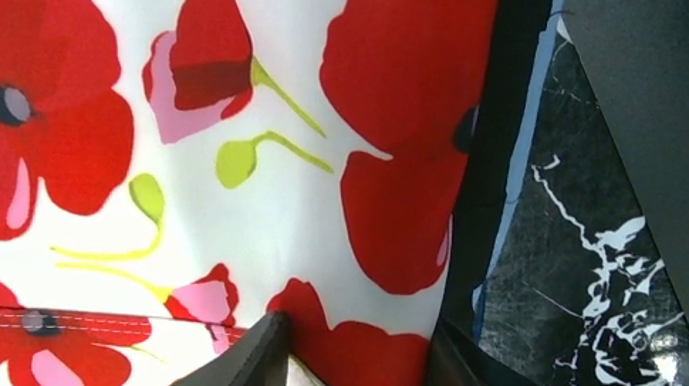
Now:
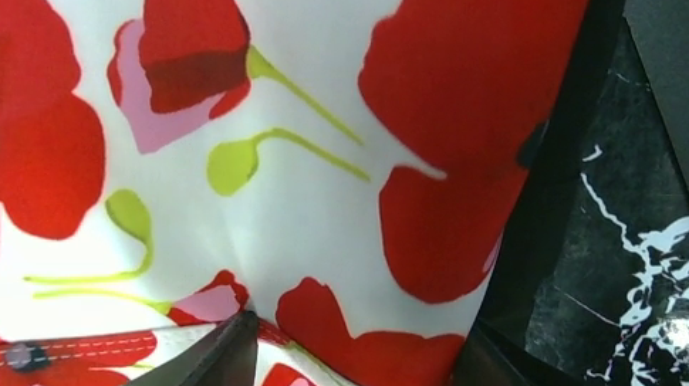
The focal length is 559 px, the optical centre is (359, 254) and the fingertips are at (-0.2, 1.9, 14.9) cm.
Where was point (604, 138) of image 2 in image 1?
[561, 149]
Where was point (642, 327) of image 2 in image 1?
[603, 318]
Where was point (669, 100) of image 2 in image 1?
[615, 116]
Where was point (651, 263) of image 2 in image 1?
[607, 259]
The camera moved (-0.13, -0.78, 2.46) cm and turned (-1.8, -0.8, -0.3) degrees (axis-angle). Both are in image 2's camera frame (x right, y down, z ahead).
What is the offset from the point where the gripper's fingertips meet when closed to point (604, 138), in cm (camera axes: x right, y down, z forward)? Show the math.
Same point in image 1: (561, 149)
Lens distortion: small
Corrected for the turn = (561, 149) rotated by (1.8, 0.8, 0.3) degrees = (572, 131)
Parallax in x = 572 - 604 = -32 px
Pixels from centre = 572 - 359 = 213 px
Depth = (focal length · move right - pixels from centre · move ahead) / parallax = (559 · (-0.13) - 213 · 2.46) / (-32) = (-72.67 - 523.98) / (-32) = -596.65 / (-32) = 18.6 cm
Right of the camera = (x - centre x) · depth / focal length = (604 - 359) · 18.6 / 559 = 8.2 cm
Down from the camera = (y - centre y) · depth / focal length = (138 - 254) · 18.6 / 559 = -3.9 cm
Offset = (right, down, depth) - fingertips = (8.2, -3.9, 18.6) - (-0.2, 1.9, 14.9) = (8.4, -5.8, 3.7) cm
Would the fingertips close on that exact spot? no
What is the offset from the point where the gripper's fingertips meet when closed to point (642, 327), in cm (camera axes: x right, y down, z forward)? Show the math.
Same point in image 1: (603, 318)
Lens distortion: small
Corrected for the turn = (603, 318) rotated by (1.8, 0.8, 0.3) degrees = (611, 302)
Parallax in x = 611 - 642 = -31 px
Pixels from centre = 611 - 359 = 252 px
Depth = (focal length · move right - pixels from centre · move ahead) / parallax = (559 · (-0.13) - 252 · 2.46) / (-31) = (-72.67 - 619.92) / (-31) = -692.59 / (-31) = 22.3 cm
Right of the camera ≈ 11.4 cm
Down from the camera ≈ 2.9 cm
Offset = (right, down, depth) - fingertips = (11.4, 2.9, 22.3) - (-0.2, 1.9, 14.9) = (11.6, 1.0, 7.4) cm
Would the fingertips close on that exact spot? no
